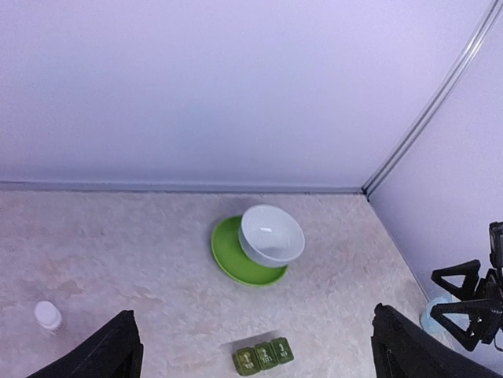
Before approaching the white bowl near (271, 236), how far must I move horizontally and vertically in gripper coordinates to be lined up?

right by 3.7 cm and down by 21.9 cm

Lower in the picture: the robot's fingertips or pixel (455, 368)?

pixel (455, 368)

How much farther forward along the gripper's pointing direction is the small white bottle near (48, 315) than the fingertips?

approximately 9.4 cm

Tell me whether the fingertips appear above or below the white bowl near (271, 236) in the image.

below

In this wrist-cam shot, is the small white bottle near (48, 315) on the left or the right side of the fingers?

left

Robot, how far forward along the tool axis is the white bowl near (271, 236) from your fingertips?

approximately 36.2 cm

